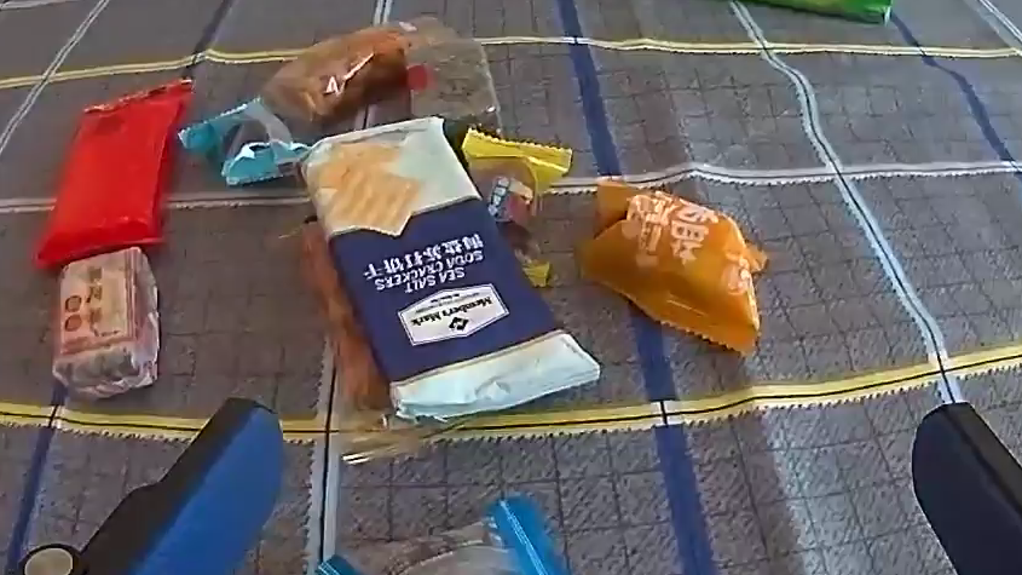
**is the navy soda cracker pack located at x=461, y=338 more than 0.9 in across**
Yes.

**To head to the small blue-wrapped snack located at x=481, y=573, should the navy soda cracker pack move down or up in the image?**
Down.

